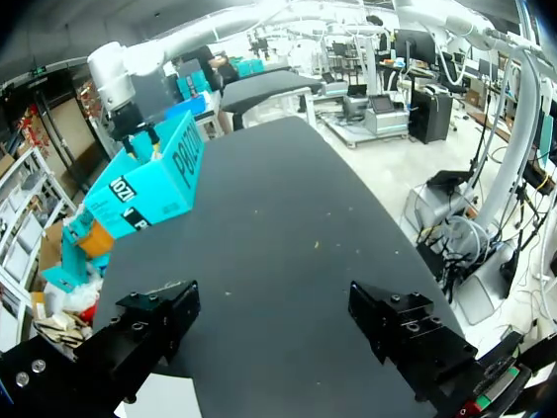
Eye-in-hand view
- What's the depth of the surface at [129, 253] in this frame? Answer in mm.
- approximately 421 mm
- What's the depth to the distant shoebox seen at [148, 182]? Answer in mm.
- approximately 396 mm
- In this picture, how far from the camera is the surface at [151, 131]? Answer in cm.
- approximately 49.4 cm
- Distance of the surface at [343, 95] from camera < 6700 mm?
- yes
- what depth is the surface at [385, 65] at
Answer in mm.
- approximately 1720 mm
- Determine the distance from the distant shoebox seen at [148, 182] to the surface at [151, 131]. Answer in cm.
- approximately 20.6 cm
